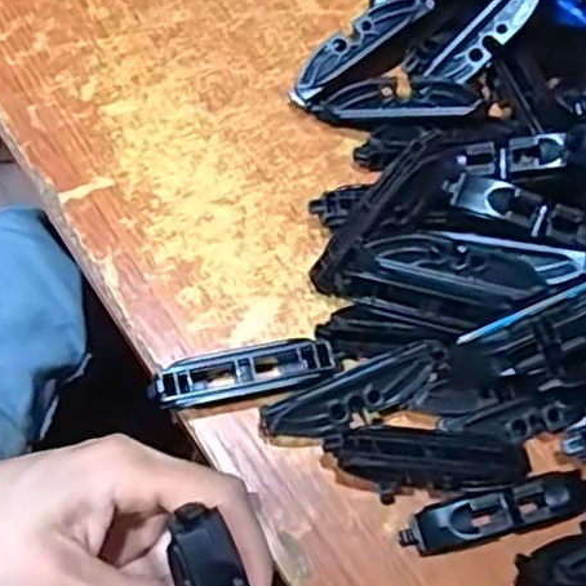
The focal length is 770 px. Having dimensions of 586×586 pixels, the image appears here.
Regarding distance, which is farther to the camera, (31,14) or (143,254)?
(31,14)

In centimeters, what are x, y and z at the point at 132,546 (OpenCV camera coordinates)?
(-5.7, 9.0, 26.6)

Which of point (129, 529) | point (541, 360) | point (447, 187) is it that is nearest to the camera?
point (129, 529)

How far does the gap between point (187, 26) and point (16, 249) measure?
0.782 ft

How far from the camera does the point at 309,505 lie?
324 mm

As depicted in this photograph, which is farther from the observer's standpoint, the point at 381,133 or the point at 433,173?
the point at 381,133

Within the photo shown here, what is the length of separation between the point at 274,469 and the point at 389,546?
5.7 centimetres

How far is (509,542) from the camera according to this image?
0.327 meters

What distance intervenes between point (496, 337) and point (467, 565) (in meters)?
0.096

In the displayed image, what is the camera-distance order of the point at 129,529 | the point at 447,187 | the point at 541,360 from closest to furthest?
the point at 129,529, the point at 541,360, the point at 447,187

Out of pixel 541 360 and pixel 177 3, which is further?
pixel 177 3

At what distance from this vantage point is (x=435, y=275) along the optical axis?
325mm

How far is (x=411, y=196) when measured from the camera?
334mm

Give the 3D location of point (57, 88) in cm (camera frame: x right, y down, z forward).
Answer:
(-11.7, -10.1, 38.1)

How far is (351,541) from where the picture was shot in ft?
1.053

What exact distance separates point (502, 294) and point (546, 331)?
0.96 inches

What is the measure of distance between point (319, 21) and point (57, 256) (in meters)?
0.277

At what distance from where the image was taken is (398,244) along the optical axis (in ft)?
1.064

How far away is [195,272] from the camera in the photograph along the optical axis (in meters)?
0.354

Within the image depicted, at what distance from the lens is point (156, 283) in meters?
0.352

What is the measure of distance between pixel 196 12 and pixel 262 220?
0.398 ft

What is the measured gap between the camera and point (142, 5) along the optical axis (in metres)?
0.404

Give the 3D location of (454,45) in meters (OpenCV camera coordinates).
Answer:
(0.076, -0.117, 0.379)
